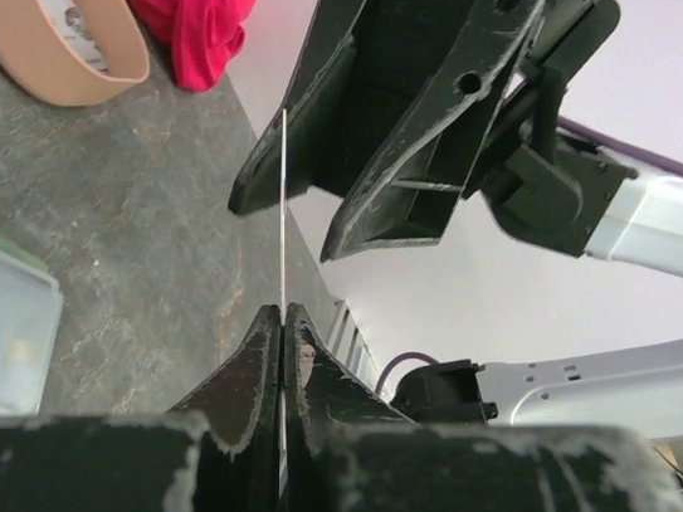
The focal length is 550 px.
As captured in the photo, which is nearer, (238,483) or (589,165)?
(238,483)

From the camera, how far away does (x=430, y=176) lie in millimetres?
221

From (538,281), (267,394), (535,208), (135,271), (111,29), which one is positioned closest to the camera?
(267,394)

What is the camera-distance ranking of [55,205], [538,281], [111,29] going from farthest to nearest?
[538,281], [111,29], [55,205]

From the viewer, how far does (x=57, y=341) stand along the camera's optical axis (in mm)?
246

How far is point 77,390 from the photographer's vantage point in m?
0.25

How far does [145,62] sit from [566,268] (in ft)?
1.79

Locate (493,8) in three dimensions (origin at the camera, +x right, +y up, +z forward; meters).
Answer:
(0.054, 0.088, 0.198)

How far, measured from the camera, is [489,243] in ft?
2.27

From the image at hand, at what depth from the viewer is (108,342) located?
0.28 meters

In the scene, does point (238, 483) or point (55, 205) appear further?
point (55, 205)

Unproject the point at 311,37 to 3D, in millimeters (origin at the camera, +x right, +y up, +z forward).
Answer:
(-12, 83, 204)

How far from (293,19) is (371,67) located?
46.6 centimetres

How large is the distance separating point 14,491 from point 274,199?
167 mm

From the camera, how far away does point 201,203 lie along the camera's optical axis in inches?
17.54

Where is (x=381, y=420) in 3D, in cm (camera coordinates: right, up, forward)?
(0.5, -2.2, 7.3)

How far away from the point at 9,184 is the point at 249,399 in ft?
0.76

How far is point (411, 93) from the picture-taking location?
225mm

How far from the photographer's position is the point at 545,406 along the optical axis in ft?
1.29

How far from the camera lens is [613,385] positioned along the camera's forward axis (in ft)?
1.28

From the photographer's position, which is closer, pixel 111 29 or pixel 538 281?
pixel 111 29

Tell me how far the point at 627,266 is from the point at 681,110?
0.18 meters

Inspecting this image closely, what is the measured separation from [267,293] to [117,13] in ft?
0.88
